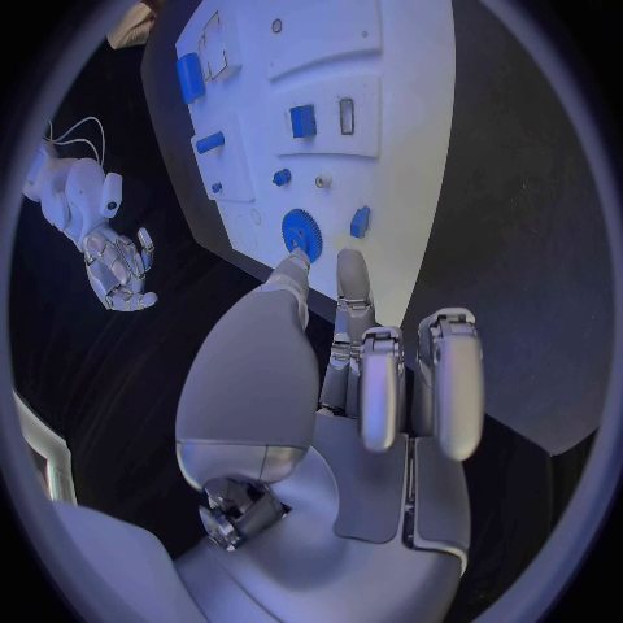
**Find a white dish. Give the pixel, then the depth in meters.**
I can't see the white dish here.

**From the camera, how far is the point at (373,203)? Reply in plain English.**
The point at (373,203) sits about 0.143 m away.

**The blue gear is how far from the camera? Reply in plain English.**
It's 0.197 m away.

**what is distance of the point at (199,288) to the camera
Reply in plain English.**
About 0.827 m.

